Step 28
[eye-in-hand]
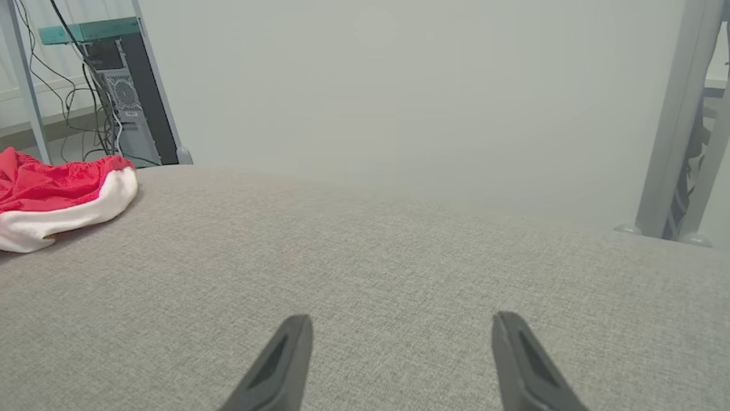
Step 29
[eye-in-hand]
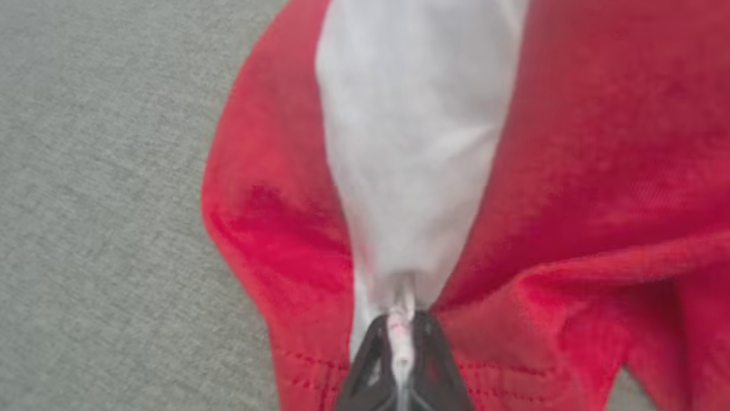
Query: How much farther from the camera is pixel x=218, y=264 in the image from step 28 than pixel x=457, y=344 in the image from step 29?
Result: 18.2 cm.
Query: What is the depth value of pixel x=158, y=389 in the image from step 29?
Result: 8.3 cm.
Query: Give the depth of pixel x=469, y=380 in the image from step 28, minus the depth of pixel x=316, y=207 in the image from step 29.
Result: 6.7 cm.
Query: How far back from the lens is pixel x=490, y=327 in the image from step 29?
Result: 8.2 cm.
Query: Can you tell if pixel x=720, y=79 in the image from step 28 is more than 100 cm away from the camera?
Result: No.
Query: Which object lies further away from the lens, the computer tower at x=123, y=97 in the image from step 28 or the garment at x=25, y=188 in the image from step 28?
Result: The computer tower.
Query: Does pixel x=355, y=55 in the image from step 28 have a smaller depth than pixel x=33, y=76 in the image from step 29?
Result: No.
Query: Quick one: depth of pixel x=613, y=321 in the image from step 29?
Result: 8.4 cm.
